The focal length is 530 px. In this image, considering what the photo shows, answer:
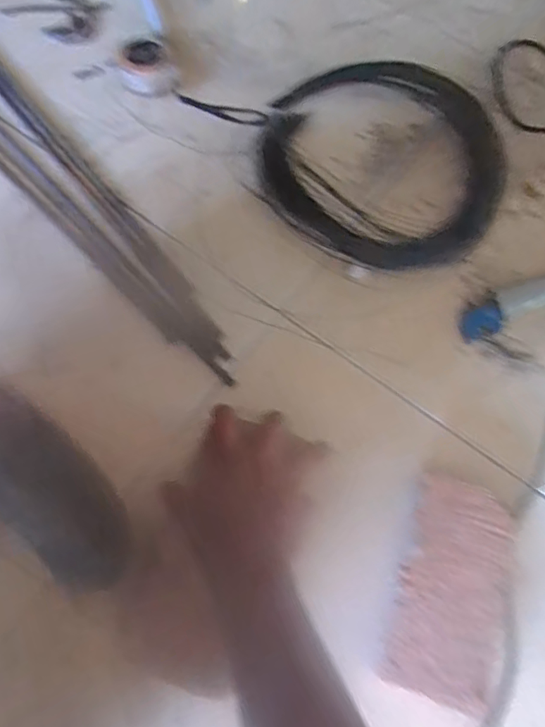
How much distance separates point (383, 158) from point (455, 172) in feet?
0.292

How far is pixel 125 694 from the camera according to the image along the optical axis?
1.493 feet

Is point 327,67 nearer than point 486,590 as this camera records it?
No

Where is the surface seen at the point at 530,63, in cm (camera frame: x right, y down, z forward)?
(35.0, -40.7, 71.5)

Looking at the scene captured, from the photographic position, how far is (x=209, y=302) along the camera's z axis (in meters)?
0.581

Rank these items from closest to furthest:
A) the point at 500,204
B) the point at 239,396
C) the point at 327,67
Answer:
the point at 239,396, the point at 500,204, the point at 327,67

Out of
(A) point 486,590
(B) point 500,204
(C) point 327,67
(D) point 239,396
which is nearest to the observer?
(A) point 486,590

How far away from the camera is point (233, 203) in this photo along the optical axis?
621 millimetres

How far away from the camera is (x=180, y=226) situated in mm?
617

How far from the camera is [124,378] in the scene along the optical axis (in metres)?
0.555

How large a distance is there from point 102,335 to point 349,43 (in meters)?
0.509

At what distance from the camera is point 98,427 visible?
1.768 ft

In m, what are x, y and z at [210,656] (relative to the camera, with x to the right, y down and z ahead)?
(-0.050, 0.235, 0.423)

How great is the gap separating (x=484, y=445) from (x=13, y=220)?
1.894 feet

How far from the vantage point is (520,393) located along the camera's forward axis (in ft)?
1.809

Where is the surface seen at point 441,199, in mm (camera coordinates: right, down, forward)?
(201, -195, 628)

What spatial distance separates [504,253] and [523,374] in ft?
0.468

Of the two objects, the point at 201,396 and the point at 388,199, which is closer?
the point at 201,396

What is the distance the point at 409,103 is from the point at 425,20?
0.579 ft

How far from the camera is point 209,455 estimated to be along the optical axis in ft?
1.475

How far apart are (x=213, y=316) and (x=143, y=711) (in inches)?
14.74

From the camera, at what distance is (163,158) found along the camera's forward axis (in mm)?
642

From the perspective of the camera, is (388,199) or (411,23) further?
(411,23)
